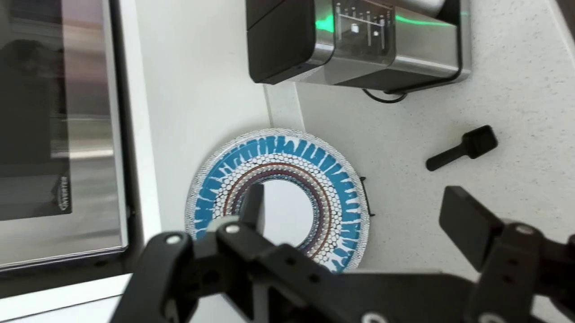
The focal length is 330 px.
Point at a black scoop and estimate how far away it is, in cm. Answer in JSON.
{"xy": [463, 147], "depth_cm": 57.5}
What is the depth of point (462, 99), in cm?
58.8
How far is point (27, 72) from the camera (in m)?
0.371
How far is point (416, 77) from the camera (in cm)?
55.8
